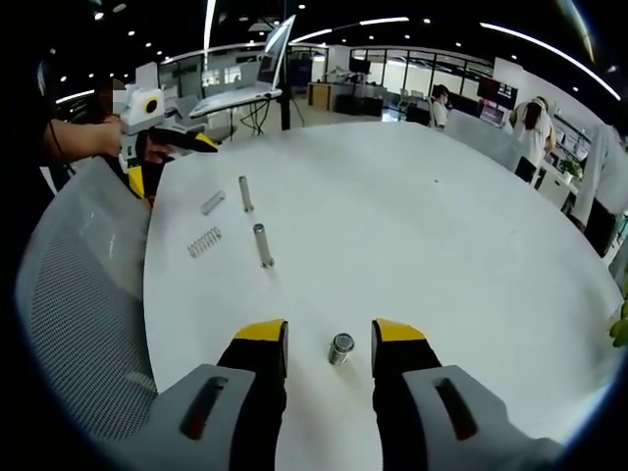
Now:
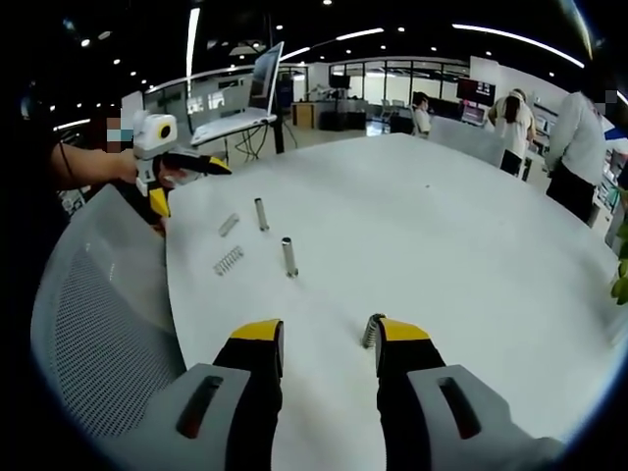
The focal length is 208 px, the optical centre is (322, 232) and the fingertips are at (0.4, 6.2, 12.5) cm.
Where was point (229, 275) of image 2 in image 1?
[203, 257]
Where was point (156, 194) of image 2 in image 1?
[133, 172]
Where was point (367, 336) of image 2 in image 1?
[337, 338]
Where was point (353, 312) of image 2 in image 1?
[329, 315]
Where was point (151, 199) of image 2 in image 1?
[129, 177]
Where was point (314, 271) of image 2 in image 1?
[292, 262]
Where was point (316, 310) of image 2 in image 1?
[287, 308]
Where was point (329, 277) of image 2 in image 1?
[308, 271]
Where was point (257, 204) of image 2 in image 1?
[241, 183]
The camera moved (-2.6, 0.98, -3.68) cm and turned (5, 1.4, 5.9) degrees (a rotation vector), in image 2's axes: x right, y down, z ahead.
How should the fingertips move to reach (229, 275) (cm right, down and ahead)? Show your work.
Match in image 1: (203, 257)
Lens distortion: too large to triangulate
Depth ≈ 26.9 cm
Right of the camera ≈ -13.2 cm
Down from the camera ≈ 6.1 cm
From the fingertips = (right, down, depth) − fingertips = (-13.2, 6.1, 26.9) − (0.4, 6.2, 12.5) = (-13.6, -0.1, 14.4) cm
Between the fingers? no
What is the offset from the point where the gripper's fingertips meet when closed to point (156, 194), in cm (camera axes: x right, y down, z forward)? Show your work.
Match in image 1: (133, 172)
Lens distortion: too large to triangulate
Depth ≈ 20.3 cm
Right of the camera ≈ -21.6 cm
Down from the camera ≈ -4.9 cm
From the fingertips = (right, down, depth) − fingertips = (-21.6, -4.9, 20.3) − (0.4, 6.2, 12.5) = (-22.0, -11.1, 7.8) cm
Between the fingers? no
